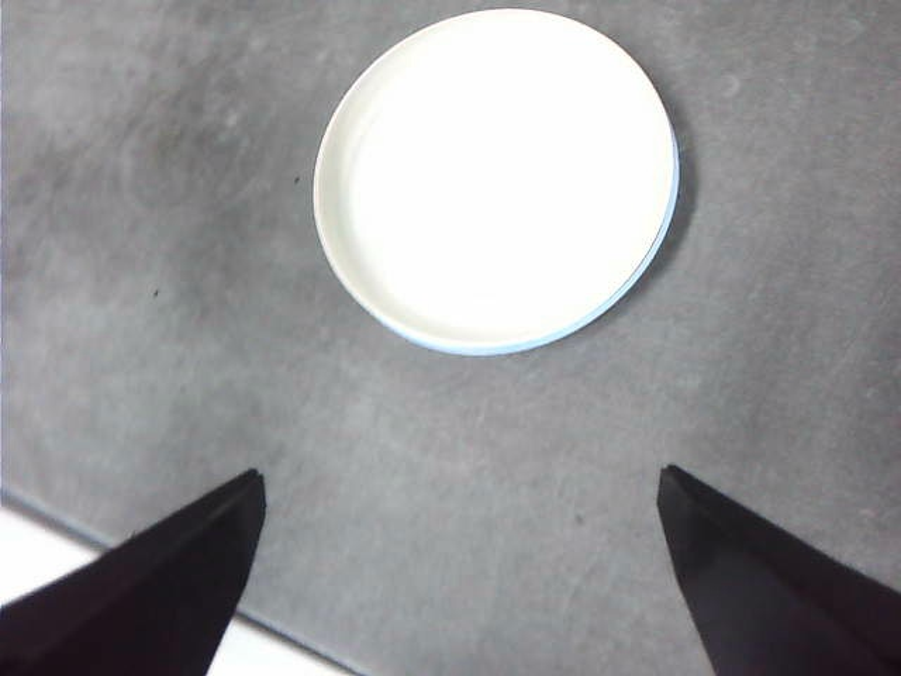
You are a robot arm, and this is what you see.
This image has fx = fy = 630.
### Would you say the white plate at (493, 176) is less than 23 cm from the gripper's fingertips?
No.

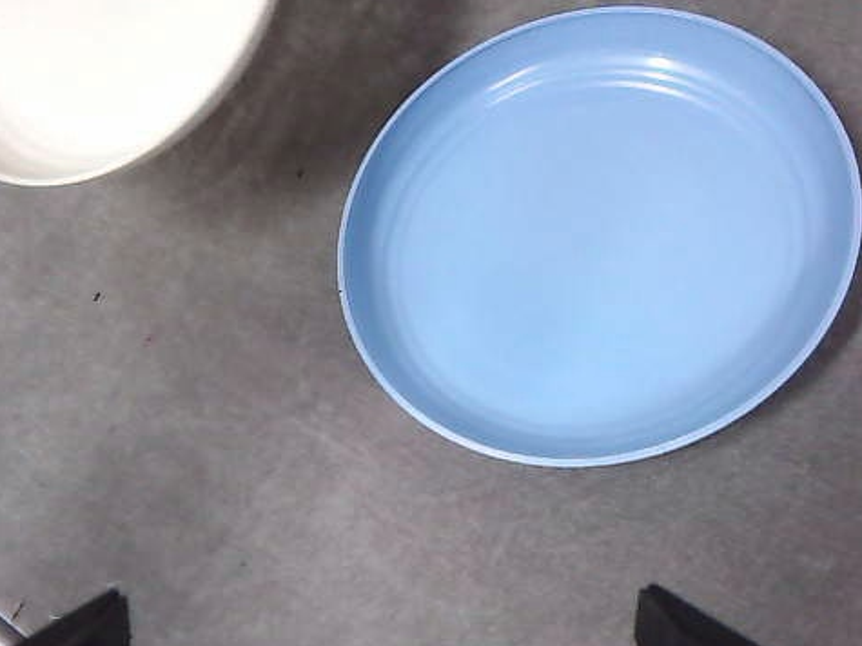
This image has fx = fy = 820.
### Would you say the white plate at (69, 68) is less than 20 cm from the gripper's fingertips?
No.

